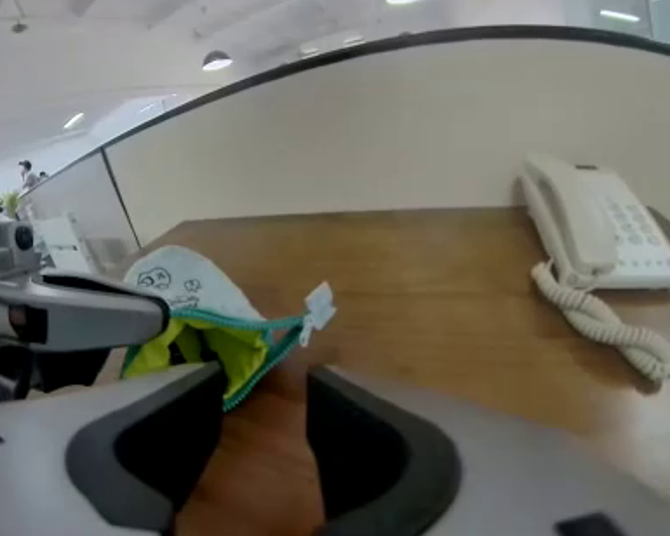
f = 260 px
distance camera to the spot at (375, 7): 3.72m.
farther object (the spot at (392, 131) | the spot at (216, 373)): The spot at (392, 131).
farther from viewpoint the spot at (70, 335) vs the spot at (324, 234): The spot at (324, 234).
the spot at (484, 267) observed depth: 0.30m.
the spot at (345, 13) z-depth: 3.79m.
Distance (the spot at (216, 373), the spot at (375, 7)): 6.15m.
